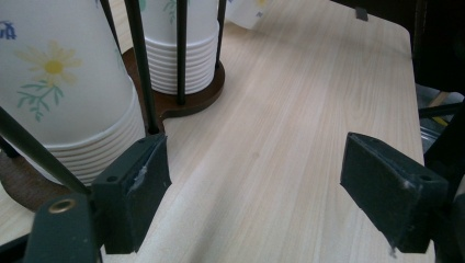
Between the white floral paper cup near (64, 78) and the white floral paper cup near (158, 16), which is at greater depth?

The white floral paper cup near (158, 16).

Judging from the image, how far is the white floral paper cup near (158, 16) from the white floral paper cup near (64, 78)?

87 millimeters.

